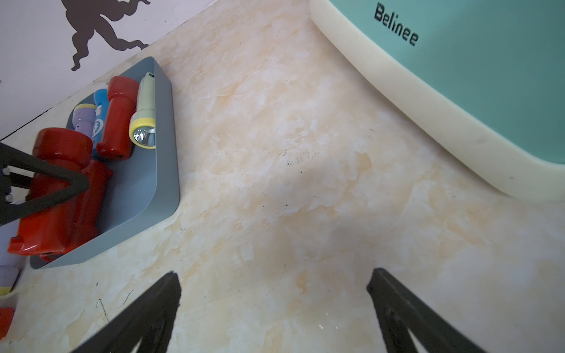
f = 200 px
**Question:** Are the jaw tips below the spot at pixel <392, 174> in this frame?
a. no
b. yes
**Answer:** b. yes

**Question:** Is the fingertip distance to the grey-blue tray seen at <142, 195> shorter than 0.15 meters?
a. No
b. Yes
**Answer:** a. No

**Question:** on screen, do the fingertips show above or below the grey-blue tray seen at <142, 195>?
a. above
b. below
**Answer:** b. below

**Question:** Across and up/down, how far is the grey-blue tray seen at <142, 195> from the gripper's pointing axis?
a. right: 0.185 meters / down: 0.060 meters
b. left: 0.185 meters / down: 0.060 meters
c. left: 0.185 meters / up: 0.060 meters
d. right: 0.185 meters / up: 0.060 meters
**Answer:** b. left: 0.185 meters / down: 0.060 meters

